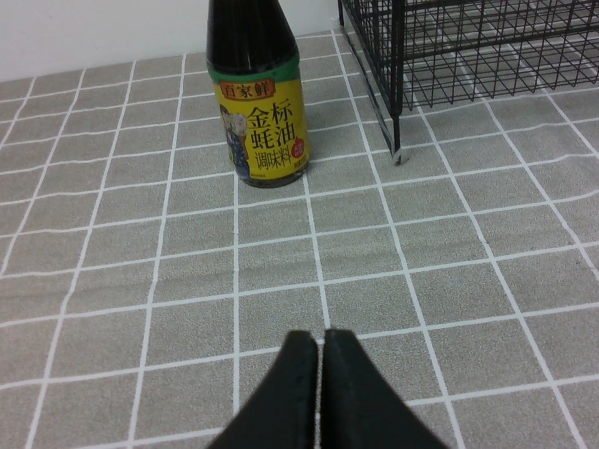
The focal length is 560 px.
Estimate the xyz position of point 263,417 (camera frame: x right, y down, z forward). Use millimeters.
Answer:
(-5, 28, 81)

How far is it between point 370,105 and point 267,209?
138mm

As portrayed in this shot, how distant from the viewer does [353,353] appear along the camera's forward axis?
102 mm

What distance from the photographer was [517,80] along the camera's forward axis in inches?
17.46

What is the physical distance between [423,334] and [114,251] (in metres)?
0.19

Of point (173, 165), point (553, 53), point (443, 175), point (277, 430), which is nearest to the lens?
point (277, 430)

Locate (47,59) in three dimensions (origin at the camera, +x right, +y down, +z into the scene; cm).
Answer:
(-23.9, -15.7, 54.2)

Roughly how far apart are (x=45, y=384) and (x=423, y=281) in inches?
7.81

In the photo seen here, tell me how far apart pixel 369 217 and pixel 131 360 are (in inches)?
6.22

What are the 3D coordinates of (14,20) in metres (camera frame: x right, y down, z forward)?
(-0.256, -0.183, 0.515)

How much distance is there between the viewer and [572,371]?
255 mm

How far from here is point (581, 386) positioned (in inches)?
9.82

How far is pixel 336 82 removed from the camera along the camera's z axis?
474 millimetres

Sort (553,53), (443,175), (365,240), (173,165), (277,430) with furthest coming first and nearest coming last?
(553,53), (173,165), (443,175), (365,240), (277,430)

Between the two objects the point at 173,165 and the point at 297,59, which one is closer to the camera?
the point at 297,59

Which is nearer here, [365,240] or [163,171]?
[365,240]

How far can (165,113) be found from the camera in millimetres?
467

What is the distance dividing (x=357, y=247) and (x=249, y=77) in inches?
4.54

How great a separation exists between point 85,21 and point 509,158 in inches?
15.43

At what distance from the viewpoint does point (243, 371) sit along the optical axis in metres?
0.27

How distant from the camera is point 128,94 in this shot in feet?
1.64

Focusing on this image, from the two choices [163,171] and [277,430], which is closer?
[277,430]

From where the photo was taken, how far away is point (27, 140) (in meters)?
0.46
